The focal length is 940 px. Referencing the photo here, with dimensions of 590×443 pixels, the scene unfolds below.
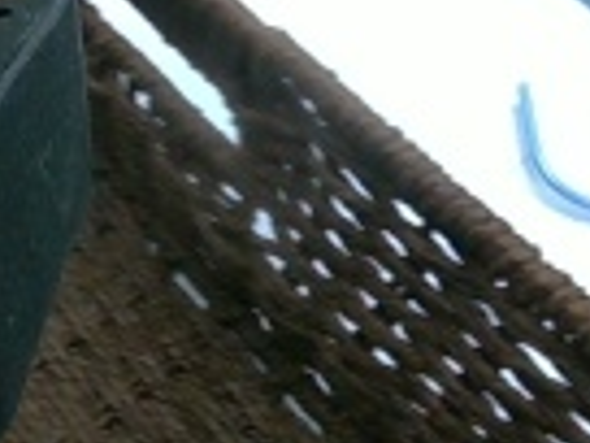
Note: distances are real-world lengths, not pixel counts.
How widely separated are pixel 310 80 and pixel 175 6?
0.157 feet

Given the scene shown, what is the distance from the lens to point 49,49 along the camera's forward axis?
3.81 inches

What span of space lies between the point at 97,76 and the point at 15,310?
0.684 ft

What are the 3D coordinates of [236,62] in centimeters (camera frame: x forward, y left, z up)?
(22.5, 1.4, 3.9)

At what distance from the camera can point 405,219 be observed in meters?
0.206

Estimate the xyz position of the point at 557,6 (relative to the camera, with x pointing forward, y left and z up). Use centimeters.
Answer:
(40.0, -11.4, 9.4)

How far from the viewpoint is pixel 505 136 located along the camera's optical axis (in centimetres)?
35.3

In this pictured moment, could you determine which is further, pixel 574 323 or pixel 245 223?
pixel 245 223

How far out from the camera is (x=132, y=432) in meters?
0.272

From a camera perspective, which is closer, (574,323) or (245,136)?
(574,323)

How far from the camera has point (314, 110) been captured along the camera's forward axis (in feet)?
0.693

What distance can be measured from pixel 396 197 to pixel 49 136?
0.117 m

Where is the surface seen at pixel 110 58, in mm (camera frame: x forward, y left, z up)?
(282, 56, 50)

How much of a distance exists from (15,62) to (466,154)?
27.3 cm

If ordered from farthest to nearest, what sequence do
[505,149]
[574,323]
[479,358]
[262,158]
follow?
1. [505,149]
2. [262,158]
3. [479,358]
4. [574,323]

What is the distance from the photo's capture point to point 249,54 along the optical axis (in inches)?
8.65

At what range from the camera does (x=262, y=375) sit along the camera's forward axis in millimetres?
285

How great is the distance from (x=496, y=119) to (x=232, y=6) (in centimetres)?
16.5

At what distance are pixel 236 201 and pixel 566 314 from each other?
0.348ft

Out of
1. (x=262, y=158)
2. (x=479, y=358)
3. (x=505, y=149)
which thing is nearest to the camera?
(x=479, y=358)

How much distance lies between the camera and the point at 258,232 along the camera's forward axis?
0.829ft

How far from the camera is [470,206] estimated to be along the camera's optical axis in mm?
187
